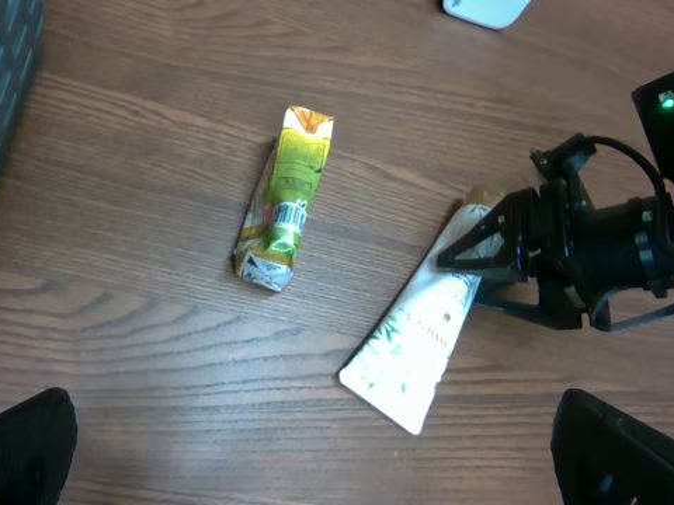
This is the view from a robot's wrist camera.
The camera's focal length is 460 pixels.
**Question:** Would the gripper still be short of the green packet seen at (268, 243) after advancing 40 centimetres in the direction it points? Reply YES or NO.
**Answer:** NO

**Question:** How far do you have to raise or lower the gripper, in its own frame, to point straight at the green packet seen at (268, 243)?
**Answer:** down: 5.9 centimetres

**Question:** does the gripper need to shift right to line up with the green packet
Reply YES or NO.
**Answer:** NO

